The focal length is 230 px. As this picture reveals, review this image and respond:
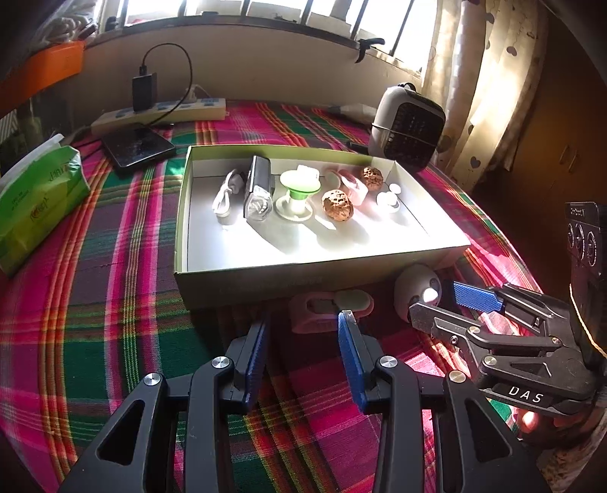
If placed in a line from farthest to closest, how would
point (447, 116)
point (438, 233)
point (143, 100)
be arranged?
point (447, 116) → point (143, 100) → point (438, 233)

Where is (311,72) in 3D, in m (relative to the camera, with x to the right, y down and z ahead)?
(0.019, -0.452, 0.437)

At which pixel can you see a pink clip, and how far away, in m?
[331,310], 0.126 m

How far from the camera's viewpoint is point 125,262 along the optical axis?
0.131m

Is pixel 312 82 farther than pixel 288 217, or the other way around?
pixel 312 82

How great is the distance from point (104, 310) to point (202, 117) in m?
0.340

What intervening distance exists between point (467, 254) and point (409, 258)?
0.512 feet

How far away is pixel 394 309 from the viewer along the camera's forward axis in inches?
6.34

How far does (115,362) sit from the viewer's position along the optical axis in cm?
9.0

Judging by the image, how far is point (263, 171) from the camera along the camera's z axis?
18.7cm

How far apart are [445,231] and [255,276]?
0.202 meters

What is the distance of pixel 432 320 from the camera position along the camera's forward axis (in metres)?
0.129

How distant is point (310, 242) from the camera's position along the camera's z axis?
0.602 feet

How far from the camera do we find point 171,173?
20.3 centimetres

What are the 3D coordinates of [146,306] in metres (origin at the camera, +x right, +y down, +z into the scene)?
(-0.096, 0.030, 0.118)

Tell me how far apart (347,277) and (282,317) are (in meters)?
0.048

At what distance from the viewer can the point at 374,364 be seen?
0.256ft

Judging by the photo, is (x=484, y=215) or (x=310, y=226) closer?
(x=310, y=226)
